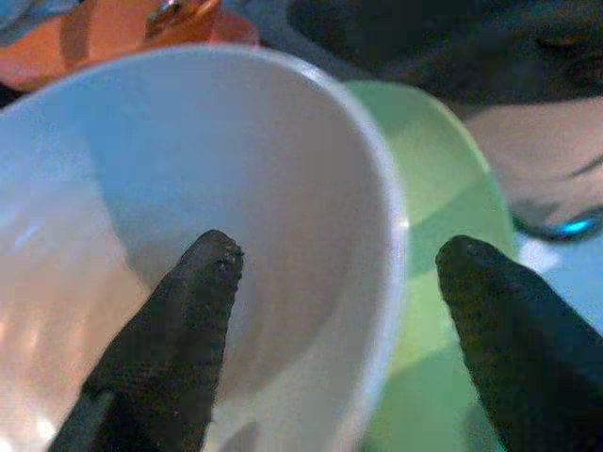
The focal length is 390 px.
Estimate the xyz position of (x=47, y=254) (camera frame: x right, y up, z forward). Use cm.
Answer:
(-9.7, -1.0, 14.4)

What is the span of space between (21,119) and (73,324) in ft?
0.247

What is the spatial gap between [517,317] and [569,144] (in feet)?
0.493

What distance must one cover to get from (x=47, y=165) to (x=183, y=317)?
4.23 inches

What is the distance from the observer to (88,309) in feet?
0.489

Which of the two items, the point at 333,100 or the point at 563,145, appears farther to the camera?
the point at 563,145

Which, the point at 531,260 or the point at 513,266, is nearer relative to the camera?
the point at 513,266

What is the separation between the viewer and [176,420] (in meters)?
0.063

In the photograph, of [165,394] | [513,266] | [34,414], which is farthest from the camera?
[34,414]

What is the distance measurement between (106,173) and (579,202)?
19.2cm

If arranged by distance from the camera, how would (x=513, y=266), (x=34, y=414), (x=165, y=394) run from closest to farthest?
(x=165, y=394), (x=513, y=266), (x=34, y=414)

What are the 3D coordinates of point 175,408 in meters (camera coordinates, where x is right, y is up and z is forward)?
(-0.021, -0.030, 0.063)

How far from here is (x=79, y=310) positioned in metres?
0.147

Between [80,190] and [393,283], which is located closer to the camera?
[393,283]

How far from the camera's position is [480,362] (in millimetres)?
78

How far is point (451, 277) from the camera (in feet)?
0.309

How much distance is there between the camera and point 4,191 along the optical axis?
13.3cm

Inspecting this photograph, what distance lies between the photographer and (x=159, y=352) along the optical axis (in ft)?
0.199

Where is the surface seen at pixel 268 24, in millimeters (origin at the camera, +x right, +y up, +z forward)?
(-34, 196, 364)

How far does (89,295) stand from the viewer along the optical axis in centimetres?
15.1

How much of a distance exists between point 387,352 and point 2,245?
0.461 ft

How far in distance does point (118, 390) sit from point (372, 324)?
43 millimetres

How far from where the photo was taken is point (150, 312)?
69 millimetres
